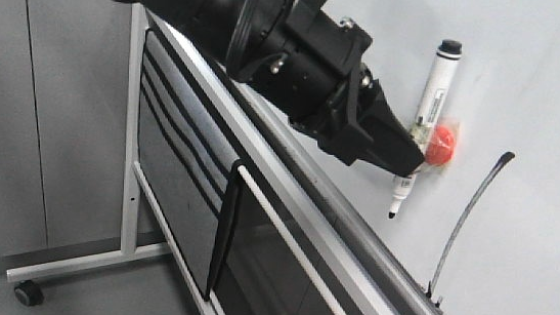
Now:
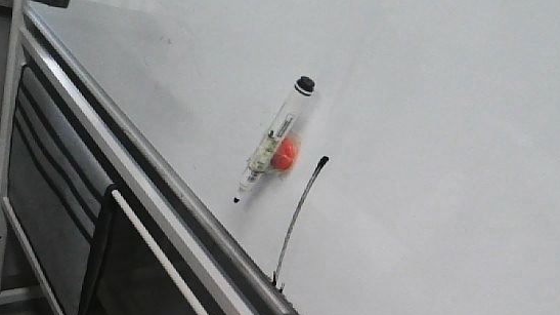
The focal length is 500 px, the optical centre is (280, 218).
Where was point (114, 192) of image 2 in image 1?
[240, 168]
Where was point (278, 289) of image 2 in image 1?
[435, 303]
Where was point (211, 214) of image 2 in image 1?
[349, 205]
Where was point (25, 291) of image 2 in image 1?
[157, 248]
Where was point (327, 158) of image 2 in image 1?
[512, 154]
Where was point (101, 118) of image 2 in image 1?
[226, 88]
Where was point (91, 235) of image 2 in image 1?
[218, 210]
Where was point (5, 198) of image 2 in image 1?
[136, 163]
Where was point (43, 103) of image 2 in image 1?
[168, 70]
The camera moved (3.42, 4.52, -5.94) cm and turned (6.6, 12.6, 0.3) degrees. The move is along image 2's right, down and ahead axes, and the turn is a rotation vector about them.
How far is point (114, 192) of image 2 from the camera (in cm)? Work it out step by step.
Same point in image 1: (240, 168)
Lens distortion: small
With the camera's turn undone = (240, 168) rotated by (-6.6, -12.6, -0.3) degrees = (126, 226)
Shift in y = 226 - 192 = 34 px
Pixels from centre = 226 - 218 = 8 px
Depth = (focal length × move down - pixels from centre × move ahead) / shift = (500 × 4.52 - 8 × (-5.94)) / 34 = (2260 - (-47.52)) / 34 = 2307.52 / 34 = 67.9 cm
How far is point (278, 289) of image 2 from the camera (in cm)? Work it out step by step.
Same point in image 1: (435, 303)
Lens distortion: small
With the camera's turn undone = (435, 303) rotated by (-6.6, -12.6, -0.3) degrees = (323, 358)
Shift in y = 358 - 289 = 69 px
Pixels from centre = 358 - 218 = 140 px
Depth = (focal length × move down - pixels from centre × move ahead) / shift = (500 × 4.52 - 140 × (-5.94)) / 69 = (2260 - (-831.6)) / 69 = 3091.6 / 69 = 44.8 cm
